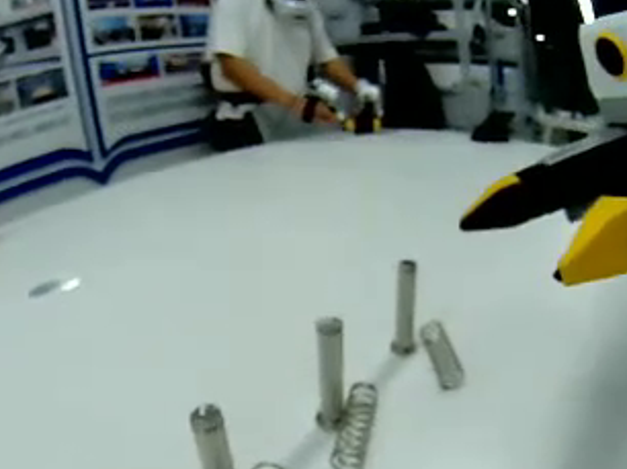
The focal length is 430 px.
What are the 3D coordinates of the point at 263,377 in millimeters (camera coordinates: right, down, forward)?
(-29, 83, 243)

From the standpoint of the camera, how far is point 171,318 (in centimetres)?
32.2

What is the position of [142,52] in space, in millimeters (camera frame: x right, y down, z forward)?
(-898, -1094, 2204)

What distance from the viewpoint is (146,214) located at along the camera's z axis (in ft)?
2.179

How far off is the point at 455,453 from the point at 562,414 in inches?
2.89

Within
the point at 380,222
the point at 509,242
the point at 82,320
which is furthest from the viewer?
the point at 380,222

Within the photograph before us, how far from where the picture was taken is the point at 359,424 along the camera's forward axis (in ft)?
0.645

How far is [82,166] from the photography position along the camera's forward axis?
2051 mm

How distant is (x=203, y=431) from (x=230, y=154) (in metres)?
1.188

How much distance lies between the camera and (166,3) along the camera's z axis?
226.4 centimetres

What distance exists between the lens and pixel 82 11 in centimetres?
187.1

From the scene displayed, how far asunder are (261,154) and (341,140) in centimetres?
34.1

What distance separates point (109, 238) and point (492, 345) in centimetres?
50.3

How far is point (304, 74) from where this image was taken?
163.1 cm

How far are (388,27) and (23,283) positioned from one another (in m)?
2.310

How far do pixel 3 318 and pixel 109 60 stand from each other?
2150mm

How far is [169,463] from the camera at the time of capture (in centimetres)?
17.7

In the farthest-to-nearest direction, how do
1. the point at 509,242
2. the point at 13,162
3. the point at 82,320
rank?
1. the point at 13,162
2. the point at 509,242
3. the point at 82,320

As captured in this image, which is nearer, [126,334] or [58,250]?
[126,334]

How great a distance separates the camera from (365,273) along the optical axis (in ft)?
1.243

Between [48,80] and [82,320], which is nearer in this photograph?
[82,320]

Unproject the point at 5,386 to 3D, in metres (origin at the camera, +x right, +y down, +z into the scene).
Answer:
(-0.219, 0.098, 0.239)

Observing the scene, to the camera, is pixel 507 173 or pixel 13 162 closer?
pixel 507 173
